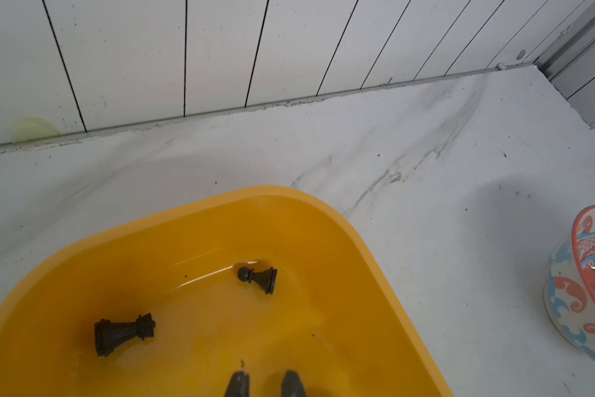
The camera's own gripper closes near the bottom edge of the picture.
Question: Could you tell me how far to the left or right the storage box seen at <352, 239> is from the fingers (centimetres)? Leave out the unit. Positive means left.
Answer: -4.6

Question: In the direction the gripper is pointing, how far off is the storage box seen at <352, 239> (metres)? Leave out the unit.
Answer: 0.074

